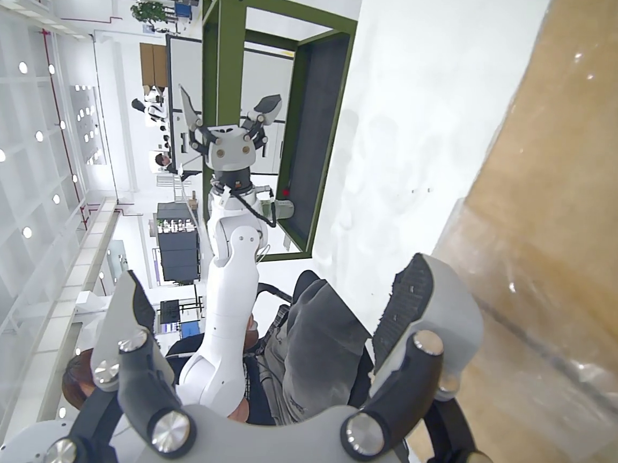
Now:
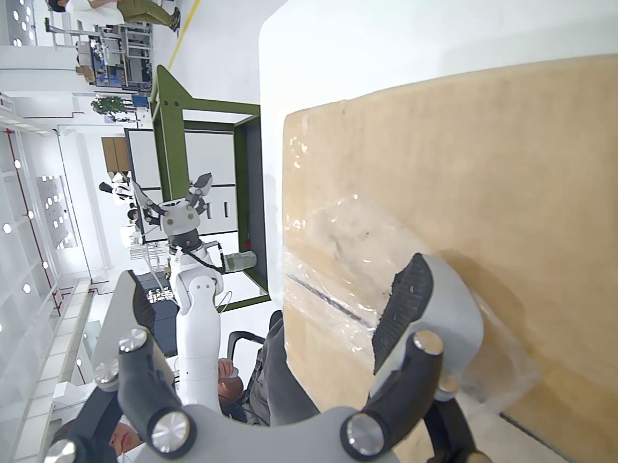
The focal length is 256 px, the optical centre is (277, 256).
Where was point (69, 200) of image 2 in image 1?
[101, 114]
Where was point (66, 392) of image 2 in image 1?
[88, 300]
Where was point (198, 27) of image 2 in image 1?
out of view
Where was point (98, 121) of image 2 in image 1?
[137, 30]
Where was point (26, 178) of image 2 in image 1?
[59, 85]
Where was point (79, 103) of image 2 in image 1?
[118, 7]
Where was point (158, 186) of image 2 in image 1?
[198, 109]
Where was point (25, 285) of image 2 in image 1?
[55, 196]
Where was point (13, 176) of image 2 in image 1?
[47, 82]
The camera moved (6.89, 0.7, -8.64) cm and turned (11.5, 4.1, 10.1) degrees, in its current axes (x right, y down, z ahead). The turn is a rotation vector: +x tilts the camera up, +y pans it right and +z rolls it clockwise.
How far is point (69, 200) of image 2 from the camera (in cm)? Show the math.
Match in image 1: (101, 114)
Lens distortion: too large to triangulate
Depth ≈ 549.8 cm
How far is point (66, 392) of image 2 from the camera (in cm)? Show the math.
Match in image 1: (88, 300)
Lens distortion: too large to triangulate
Depth ≈ 504.4 cm
